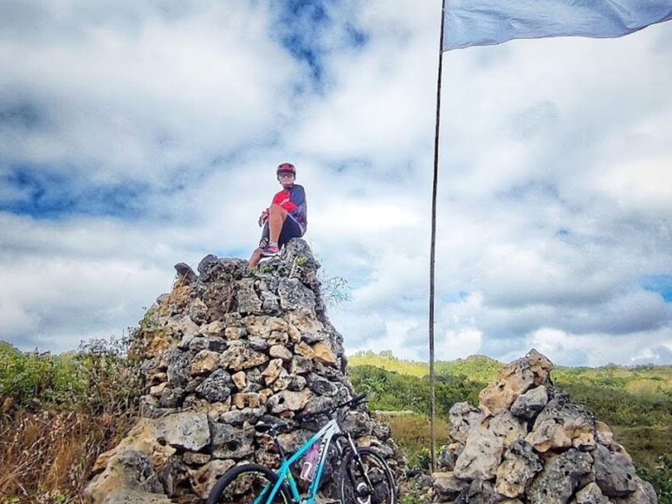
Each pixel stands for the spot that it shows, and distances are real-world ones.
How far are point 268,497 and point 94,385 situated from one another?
4.33m

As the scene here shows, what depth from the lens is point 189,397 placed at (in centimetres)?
776

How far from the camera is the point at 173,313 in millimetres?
9993

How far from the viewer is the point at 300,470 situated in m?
6.91

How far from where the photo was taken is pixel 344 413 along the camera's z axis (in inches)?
302

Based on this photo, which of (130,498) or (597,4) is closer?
(130,498)

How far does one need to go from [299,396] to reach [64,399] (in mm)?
4370

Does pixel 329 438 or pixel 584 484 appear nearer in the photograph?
pixel 584 484

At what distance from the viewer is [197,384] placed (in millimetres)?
7834

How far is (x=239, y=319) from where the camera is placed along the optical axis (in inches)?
342

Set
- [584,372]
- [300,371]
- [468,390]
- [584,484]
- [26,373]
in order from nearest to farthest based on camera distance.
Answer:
1. [584,484]
2. [300,371]
3. [26,373]
4. [468,390]
5. [584,372]

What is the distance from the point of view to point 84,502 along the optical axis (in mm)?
5940

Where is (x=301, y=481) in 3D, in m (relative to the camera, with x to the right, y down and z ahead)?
(-0.42, 2.91, 6.77)

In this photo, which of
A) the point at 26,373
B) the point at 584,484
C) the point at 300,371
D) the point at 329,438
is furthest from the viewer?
the point at 26,373

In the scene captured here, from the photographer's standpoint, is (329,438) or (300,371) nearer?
(329,438)

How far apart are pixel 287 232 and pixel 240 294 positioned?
5.71 feet

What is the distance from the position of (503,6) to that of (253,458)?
7.40 m

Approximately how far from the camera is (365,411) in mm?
8906

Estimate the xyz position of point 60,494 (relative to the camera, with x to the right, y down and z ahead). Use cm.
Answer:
(-295, 262, 597)

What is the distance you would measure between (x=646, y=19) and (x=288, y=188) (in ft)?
21.6

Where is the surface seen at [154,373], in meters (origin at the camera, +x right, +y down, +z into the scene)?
(-2.77, 1.87, 8.41)

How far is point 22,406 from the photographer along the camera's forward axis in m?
9.54

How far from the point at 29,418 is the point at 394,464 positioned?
18.0ft
